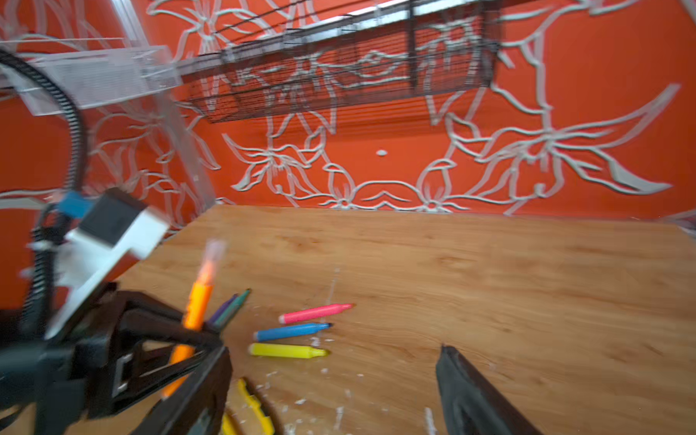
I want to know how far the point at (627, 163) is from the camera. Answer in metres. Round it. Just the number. 0.50
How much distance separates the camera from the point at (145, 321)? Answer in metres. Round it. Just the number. 0.19
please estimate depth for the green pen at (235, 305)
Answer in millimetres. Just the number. 462
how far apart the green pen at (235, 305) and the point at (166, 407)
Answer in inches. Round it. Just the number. 17
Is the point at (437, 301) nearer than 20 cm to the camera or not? no
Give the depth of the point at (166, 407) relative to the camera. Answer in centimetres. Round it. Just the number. 6
